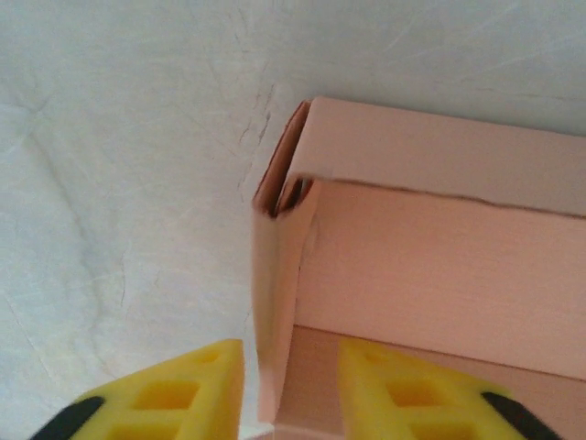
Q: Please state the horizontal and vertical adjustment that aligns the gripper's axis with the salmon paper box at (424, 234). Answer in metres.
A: right 0.041 metres; up 0.020 metres
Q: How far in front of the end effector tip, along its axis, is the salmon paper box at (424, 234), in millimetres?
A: 30 millimetres
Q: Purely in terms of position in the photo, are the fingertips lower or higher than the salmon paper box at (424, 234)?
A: lower
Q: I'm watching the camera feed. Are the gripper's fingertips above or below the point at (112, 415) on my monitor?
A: above
